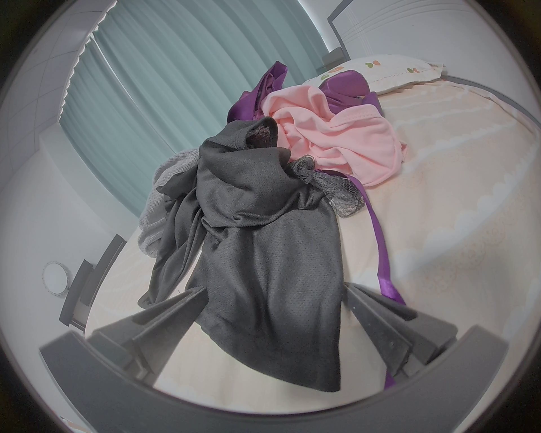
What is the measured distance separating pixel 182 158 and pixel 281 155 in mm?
228

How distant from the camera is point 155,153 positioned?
1.30 meters

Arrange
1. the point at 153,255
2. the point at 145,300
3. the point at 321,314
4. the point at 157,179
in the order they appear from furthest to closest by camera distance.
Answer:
1. the point at 157,179
2. the point at 153,255
3. the point at 145,300
4. the point at 321,314

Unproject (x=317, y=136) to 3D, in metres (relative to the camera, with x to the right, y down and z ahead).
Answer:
(0.046, -0.077, 0.126)

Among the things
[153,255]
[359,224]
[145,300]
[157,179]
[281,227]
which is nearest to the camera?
[359,224]

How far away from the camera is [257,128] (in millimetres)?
117

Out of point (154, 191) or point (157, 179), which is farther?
point (157, 179)

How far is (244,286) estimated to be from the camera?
95 mm

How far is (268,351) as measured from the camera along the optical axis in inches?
2.61

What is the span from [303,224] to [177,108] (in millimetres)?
1603

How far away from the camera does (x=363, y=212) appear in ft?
0.32

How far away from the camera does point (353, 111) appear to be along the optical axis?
0.10 meters

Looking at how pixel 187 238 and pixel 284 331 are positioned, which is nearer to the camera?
pixel 284 331

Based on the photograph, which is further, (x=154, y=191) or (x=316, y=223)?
(x=154, y=191)

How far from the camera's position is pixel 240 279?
100 millimetres

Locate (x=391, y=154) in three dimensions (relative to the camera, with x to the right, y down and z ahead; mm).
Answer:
(96, -49, 89)

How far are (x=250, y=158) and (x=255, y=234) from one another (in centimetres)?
6.6

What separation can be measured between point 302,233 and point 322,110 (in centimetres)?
12.1

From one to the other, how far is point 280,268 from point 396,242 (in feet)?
0.25

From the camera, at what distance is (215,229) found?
0.16 meters

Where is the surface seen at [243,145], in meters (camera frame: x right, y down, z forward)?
(-0.023, -0.060, 0.115)

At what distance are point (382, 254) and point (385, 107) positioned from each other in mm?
287

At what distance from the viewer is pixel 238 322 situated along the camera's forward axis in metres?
0.08
